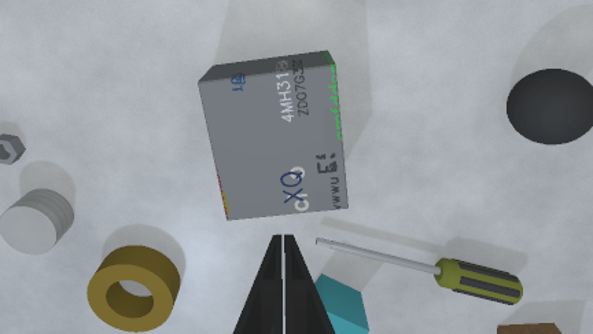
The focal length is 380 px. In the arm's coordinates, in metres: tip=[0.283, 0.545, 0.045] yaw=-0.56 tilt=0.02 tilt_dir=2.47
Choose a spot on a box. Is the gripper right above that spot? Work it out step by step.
Box: at (276, 135)
Where the gripper would land: (286, 143)
Offset right in the image: about -0.004 m
Offset up in the image: about 0.005 m
Image right, in the arm's axes = (cos(yaw), sin(yaw)) = (cos(-0.56), sin(-0.56)) = (0.847, -0.531)
Image up, in the arm's axes = (-sin(yaw), cos(yaw)) = (0.531, 0.847)
Move = offset right * image right + offset up * image up = -0.004 * (0.847, -0.531) + 0.005 * (0.531, 0.847) = (-0.001, 0.006) m
Goal = tip + move = (0.283, 0.545) + (-0.001, 0.006) = (0.282, 0.551) m
Length of the move = sqrt((-0.001)^2 + 0.006^2) = 0.006 m
Lined up (within 0.02 m)? 0.006 < 0.02, so yes
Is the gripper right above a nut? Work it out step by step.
Nut: at (2, 153)
Where the gripper would land: (286, 143)
Offset right in the image: about -0.177 m
Offset up in the image: about -0.023 m
Image right, in the arm's axes = (cos(yaw), sin(yaw)) = (cos(-0.56), sin(-0.56)) = (0.847, -0.531)
Image up, in the arm's axes = (-sin(yaw), cos(yaw)) = (0.531, 0.847)
Move = offset right * image right + offset up * image up = -0.177 * (0.847, -0.531) + (-0.023) * (0.531, 0.847) = (-0.162, 0.075) m
Goal = tip + move = (0.283, 0.545) + (-0.162, 0.075) = (0.121, 0.620) m
Length of the move = sqrt((-0.162)^2 + 0.075^2) = 0.179 m
Lined up (within 0.02 m)? 0.179 >= 0.02, so no
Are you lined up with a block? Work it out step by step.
Block: at (343, 311)
Where the gripper would land: (286, 143)
Offset right in the image: about 0.036 m
Offset up in the image: about -0.121 m
Image right, in the arm's axes = (cos(yaw), sin(yaw)) = (cos(-0.56), sin(-0.56)) = (0.847, -0.531)
Image up, in the arm's axes = (-sin(yaw), cos(yaw)) = (0.531, 0.847)
Move = offset right * image right + offset up * image up = 0.036 * (0.847, -0.531) + (-0.121) * (0.531, 0.847) = (-0.034, -0.122) m
Goal = tip + move = (0.283, 0.545) + (-0.034, -0.122) = (0.249, 0.423) m
Length of the move = sqrt((-0.034)^2 + (-0.122)^2) = 0.127 m
Lined up (within 0.02 m)? 0.127 >= 0.02, so no
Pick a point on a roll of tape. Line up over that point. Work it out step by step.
Roll of tape: at (128, 304)
Where the gripper would land: (286, 143)
Offset right in the image: about -0.112 m
Offset up in the image: about -0.136 m
Image right, in the arm's axes = (cos(yaw), sin(yaw)) = (cos(-0.56), sin(-0.56)) = (0.847, -0.531)
Image up, in the arm's axes = (-sin(yaw), cos(yaw)) = (0.531, 0.847)
Move = offset right * image right + offset up * image up = -0.112 * (0.847, -0.531) + (-0.136) * (0.531, 0.847) = (-0.167, -0.056) m
Goal = tip + move = (0.283, 0.545) + (-0.167, -0.056) = (0.116, 0.489) m
Length of the move = sqrt((-0.167)^2 + (-0.056)^2) = 0.176 m
Lined up to begin with (within 0.02 m)? 0.176 >= 0.02, so no
